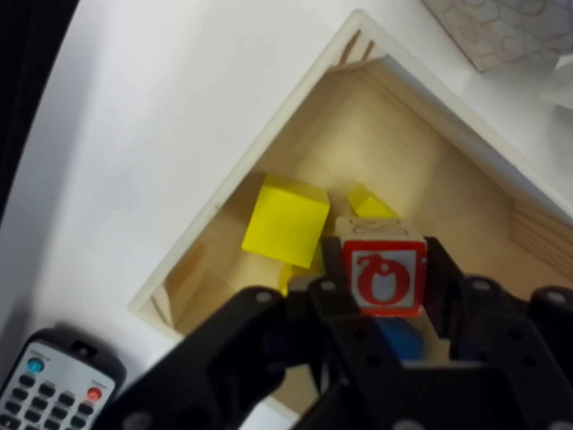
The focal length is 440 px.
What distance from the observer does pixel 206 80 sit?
0.19 m

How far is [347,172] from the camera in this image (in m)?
0.20

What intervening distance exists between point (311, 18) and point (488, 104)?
0.287 ft

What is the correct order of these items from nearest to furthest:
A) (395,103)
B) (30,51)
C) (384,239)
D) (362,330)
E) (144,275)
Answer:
(362,330)
(384,239)
(395,103)
(144,275)
(30,51)

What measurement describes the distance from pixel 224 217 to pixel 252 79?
0.06 m

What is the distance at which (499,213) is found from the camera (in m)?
0.21

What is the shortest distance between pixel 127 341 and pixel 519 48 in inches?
8.57

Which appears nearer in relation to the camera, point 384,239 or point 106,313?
point 384,239

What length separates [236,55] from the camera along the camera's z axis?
190 millimetres

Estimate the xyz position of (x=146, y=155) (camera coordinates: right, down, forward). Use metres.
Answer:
(-0.064, -0.027, 0.202)

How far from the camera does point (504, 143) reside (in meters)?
0.14

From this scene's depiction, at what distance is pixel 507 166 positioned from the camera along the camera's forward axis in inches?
6.11

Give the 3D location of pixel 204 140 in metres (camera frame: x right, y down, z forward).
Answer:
(-0.037, -0.034, 0.200)

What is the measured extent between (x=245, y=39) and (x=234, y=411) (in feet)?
0.49

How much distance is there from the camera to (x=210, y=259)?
20.6 cm

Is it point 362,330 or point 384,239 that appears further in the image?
point 384,239

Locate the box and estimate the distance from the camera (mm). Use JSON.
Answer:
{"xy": [419, 161], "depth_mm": 201}

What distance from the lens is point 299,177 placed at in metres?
0.20
